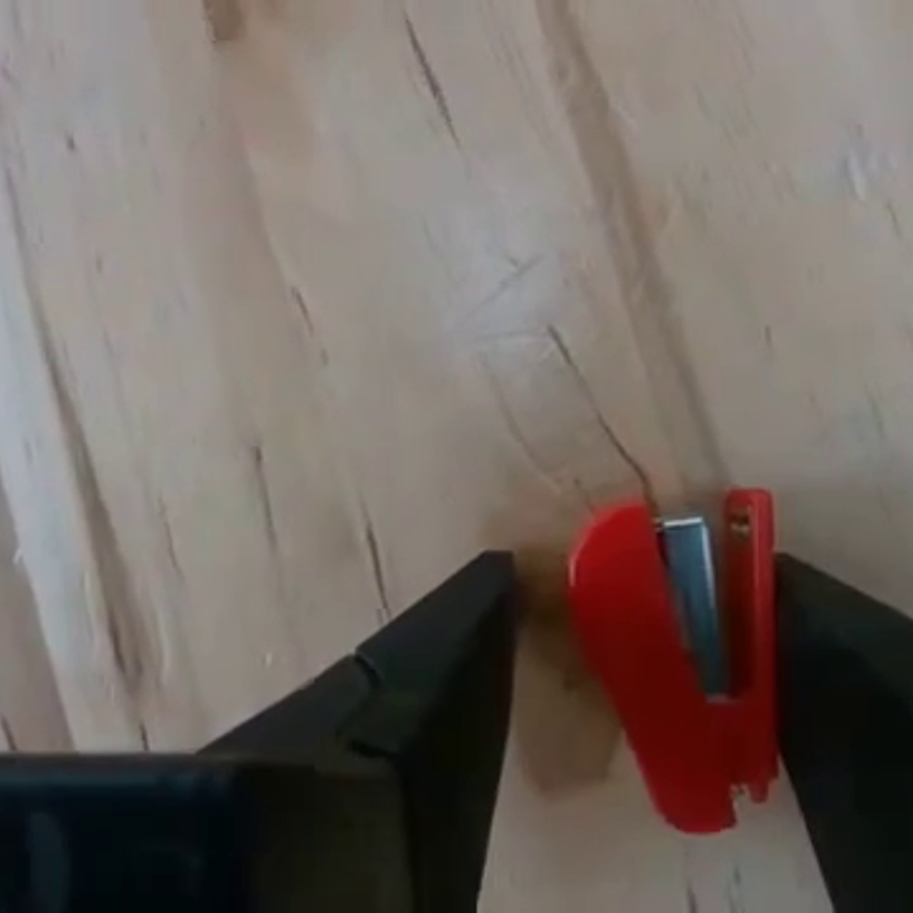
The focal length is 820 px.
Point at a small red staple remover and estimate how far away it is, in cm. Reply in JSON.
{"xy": [678, 645], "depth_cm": 9.6}
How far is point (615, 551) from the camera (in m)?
0.096
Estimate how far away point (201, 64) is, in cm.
10.8
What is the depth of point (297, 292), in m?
0.107
